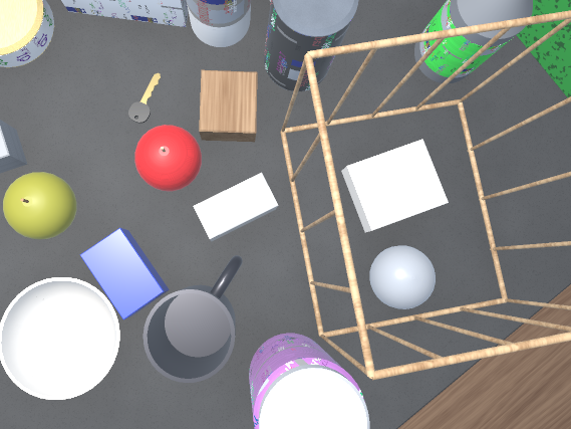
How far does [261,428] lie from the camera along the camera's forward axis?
0.975ft

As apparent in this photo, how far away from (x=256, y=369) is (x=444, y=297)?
0.659 feet

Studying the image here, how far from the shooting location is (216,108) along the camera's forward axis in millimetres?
434

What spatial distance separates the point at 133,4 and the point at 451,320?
422 millimetres

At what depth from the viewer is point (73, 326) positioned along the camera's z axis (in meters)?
0.43

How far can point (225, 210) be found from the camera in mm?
421

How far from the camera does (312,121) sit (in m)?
0.48

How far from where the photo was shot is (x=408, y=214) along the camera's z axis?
1.474 ft

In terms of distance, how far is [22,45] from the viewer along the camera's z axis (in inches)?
16.69

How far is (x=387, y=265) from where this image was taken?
41.9 centimetres

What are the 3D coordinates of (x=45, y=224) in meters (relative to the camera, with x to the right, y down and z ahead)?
(-0.203, 0.009, 0.394)

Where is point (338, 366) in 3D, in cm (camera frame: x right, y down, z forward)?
(3.5, 10.2, 32.5)

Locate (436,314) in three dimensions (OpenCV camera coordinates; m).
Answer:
(0.141, 0.095, 0.461)

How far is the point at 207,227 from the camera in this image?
41.7cm
